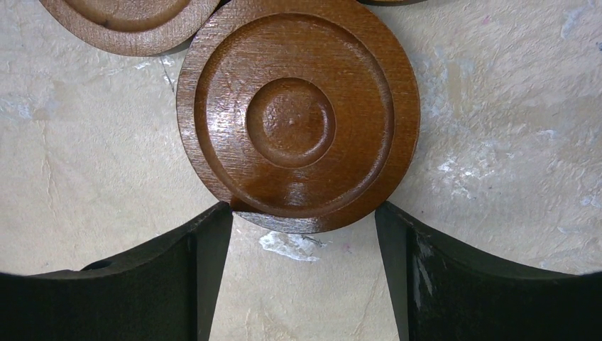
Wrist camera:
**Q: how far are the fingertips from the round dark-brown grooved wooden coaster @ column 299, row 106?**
0.048 m.

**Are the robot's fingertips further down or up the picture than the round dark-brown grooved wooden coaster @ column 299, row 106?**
Down.

